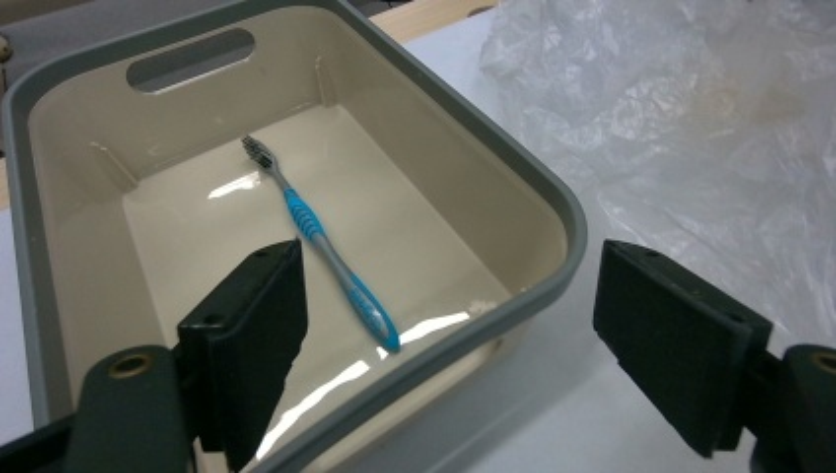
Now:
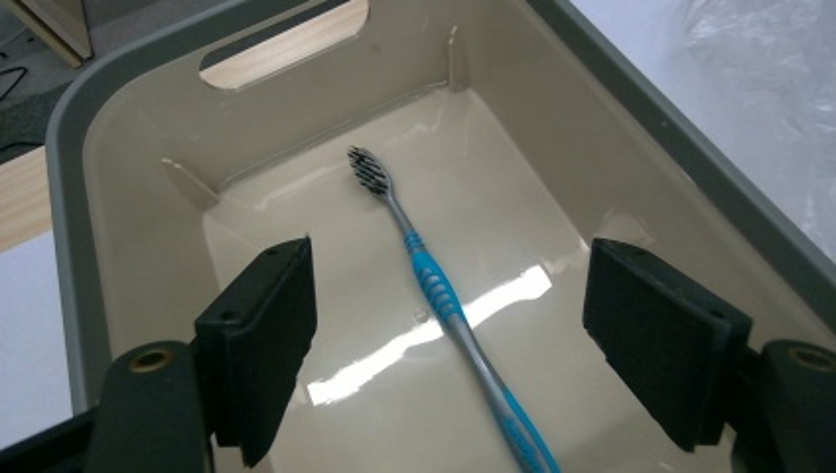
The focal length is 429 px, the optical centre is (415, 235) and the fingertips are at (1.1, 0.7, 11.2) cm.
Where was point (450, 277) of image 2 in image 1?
[318, 215]
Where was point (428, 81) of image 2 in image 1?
[306, 99]
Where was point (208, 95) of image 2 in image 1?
[132, 95]
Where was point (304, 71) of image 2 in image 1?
[208, 83]
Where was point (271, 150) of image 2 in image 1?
[182, 147]
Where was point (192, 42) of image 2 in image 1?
[121, 53]
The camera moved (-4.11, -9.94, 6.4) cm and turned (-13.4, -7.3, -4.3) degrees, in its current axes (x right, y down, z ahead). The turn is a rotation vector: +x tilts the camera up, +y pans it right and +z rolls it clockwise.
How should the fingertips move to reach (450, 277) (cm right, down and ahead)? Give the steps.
Match in image 1: (318, 215)
Lens distortion: small
With the camera's turn undone = (318, 215) rotated by (13.4, 7.3, 4.3) degrees = (377, 107)
Shift in y = 107 - 277 = -170 px
Pixels from centre = 107 - 235 = -128 px
Depth = (focal length * move down - pixels from centre * move ahead) / shift = (429 * (-9.94) - (-128) * 6.4) / (-170) = (-4264.26 - (-819.2)) / (-170) = -3445.06 / (-170) = 20.3 cm
Right of the camera = (x - centre x) * depth / focal length = (450 - 415) * 20.3 / 429 = 1.7 cm
Down from the camera = (y - centre y) * depth / focal length = (277 - 235) * 20.3 / 429 = 2.0 cm
Offset = (right, down, depth) - fingertips = (1.7, 2.0, 20.3) - (1.1, 0.7, 11.2) = (0.6, 1.3, 9.1) cm
If I closed now, would that point be between the fingertips? no
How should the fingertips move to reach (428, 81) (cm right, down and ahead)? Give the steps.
Match in image 1: (306, 99)
Lens distortion: small
With the camera's turn undone = (306, 99) rotated by (13.4, 7.3, 4.3) degrees = (369, -24)
Shift in y = -24 - 81 = -105 px
Pixels from centre = -24 - 235 = -259 px
Depth = (focal length * move down - pixels from centre * move ahead) / shift = (429 * (-9.94) - (-259) * 6.4) / (-105) = (-4264.26 - (-1657.6)) / (-105) = -2606.66 / (-105) = 24.8 cm
Right of the camera = (x - centre x) * depth / focal length = (428 - 415) * 24.8 / 429 = 0.8 cm
Down from the camera = (y - centre y) * depth / focal length = (81 - 235) * 24.8 / 429 = -8.9 cm
Offset = (right, down, depth) - fingertips = (0.8, -8.9, 24.8) - (1.1, 0.7, 11.2) = (-0.3, -9.6, 13.6) cm
If I closed now, would that point be between the fingertips? no
